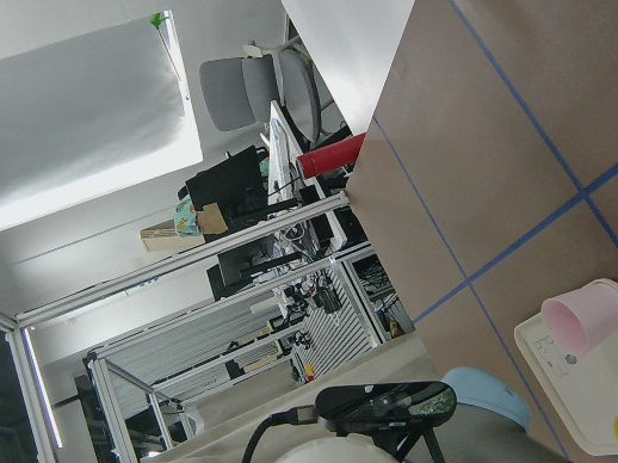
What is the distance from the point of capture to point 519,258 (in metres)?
0.881

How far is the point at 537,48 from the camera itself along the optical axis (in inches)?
26.55

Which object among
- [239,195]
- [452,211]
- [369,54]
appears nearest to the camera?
[452,211]

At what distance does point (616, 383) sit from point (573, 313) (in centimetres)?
20.0

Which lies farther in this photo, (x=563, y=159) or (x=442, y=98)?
(x=442, y=98)

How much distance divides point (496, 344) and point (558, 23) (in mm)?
625

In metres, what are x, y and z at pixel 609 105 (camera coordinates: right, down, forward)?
(0.328, -0.138, 0.608)

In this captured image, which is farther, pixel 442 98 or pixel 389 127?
pixel 389 127

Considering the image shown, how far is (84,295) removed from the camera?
1.381 meters

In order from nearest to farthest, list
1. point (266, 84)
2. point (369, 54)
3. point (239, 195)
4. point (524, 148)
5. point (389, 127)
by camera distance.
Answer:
point (524, 148)
point (389, 127)
point (369, 54)
point (239, 195)
point (266, 84)

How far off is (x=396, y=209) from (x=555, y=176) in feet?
1.772

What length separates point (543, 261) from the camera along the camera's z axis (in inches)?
32.51

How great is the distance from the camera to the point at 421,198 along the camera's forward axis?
3.681ft

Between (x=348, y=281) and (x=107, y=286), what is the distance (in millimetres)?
949

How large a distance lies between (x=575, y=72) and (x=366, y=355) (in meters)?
1.490

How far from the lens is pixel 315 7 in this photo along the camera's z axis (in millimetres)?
1512

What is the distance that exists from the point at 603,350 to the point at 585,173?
0.262 m

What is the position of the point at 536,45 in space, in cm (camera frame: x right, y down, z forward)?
(27.6, -22.6, 67.2)

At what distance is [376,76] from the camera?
4.363 feet

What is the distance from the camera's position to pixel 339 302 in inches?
87.51

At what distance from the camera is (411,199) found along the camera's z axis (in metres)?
1.171

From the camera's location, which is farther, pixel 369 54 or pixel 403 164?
pixel 369 54

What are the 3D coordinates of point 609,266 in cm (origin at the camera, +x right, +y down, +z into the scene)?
(37.7, 4.4, 70.4)
